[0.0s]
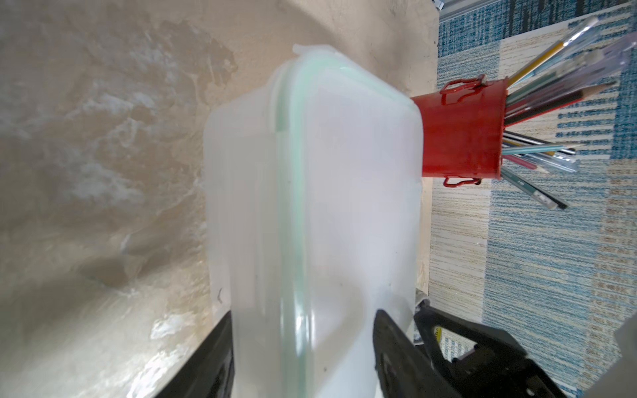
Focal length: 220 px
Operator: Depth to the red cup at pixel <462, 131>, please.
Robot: 20.9cm
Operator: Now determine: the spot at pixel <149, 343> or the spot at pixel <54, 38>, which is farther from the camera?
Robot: the spot at pixel <149, 343>
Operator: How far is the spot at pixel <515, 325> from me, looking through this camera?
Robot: 46.7cm
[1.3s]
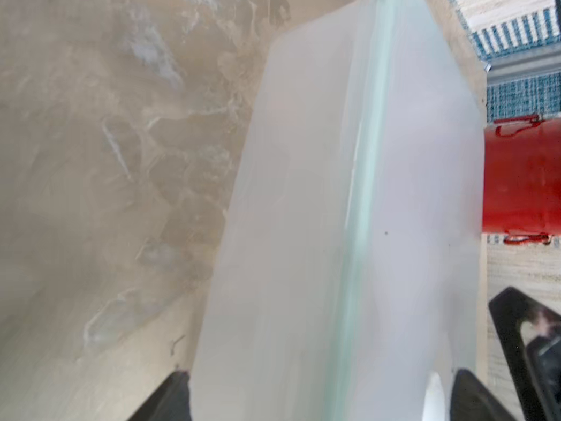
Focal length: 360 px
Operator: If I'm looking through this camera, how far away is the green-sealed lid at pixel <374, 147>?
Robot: 11.2cm
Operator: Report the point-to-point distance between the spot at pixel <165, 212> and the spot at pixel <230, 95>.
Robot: 5.7cm
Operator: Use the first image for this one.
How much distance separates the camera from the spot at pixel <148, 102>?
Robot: 9.9cm
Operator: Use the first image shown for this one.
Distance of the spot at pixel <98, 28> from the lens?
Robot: 8.5cm
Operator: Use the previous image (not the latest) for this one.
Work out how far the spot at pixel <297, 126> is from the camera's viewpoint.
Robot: 6.6cm
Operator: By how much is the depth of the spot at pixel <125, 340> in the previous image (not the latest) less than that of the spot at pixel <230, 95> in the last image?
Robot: 6.4cm
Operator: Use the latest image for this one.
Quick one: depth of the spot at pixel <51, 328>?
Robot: 11.6cm
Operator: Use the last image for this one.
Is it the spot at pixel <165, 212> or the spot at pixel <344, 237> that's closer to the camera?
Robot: the spot at pixel <344, 237>
